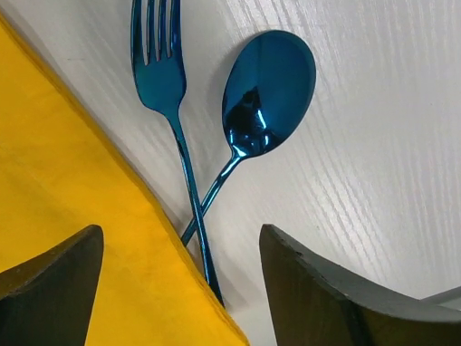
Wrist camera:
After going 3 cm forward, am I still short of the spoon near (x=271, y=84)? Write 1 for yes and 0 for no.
1
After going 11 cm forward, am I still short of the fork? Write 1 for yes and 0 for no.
0
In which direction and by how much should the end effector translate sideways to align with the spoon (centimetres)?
right by 3.9 cm
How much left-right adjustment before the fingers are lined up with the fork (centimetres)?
left by 0.9 cm
